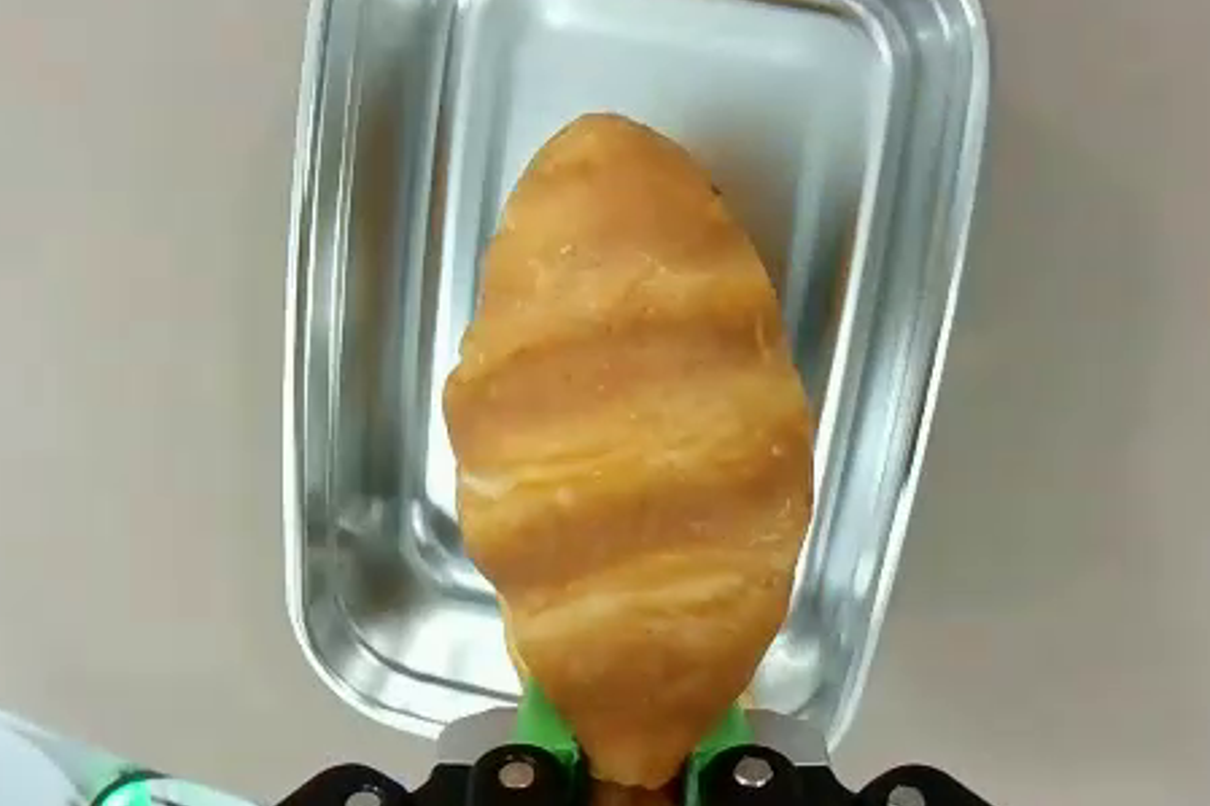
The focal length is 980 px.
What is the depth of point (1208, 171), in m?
0.207
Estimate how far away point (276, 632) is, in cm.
28.0
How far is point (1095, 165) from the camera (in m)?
0.212
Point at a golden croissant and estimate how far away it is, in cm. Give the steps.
Position in the image: (631, 456)
Edge pixels: (457, 478), (796, 565)
Size in pixels = sqrt((796 - 457)**2 + (565 - 478)**2) = 350 px
True size ~ 4.2 cm
Distance = focal length * true size / size in pixels = 980 * 4.2 / 350 = 11.8 cm
